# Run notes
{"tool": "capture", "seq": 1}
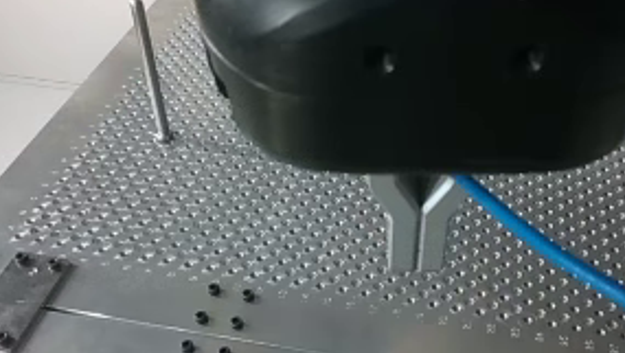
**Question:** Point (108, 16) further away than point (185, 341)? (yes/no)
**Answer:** Yes.

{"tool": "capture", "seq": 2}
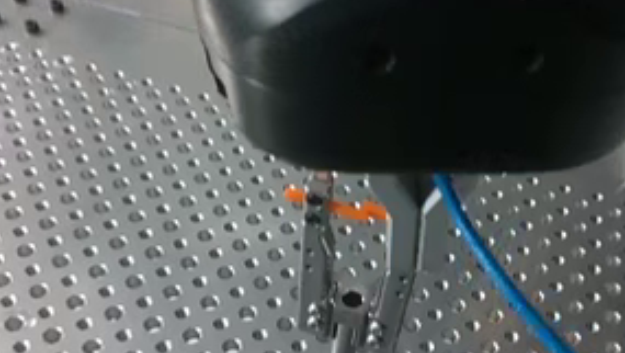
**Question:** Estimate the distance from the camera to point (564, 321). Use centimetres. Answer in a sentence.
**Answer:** Its depth is about 33.4 cm.

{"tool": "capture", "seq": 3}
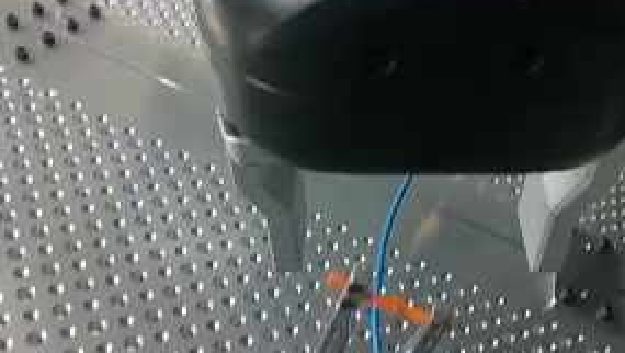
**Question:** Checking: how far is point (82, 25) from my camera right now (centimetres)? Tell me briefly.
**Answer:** Approximately 55.5 cm.

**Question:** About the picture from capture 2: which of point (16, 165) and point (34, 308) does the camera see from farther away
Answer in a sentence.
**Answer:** Point (16, 165) is further away.

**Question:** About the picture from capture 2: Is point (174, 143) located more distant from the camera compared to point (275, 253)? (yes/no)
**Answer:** Yes.

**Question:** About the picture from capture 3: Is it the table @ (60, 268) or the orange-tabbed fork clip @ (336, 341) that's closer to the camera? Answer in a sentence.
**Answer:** It looks like the orange-tabbed fork clip is nearer.

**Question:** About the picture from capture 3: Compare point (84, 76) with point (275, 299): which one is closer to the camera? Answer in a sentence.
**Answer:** I'd say point (275, 299).

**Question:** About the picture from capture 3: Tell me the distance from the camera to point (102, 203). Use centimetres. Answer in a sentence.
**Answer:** The depth is 41.5 cm.

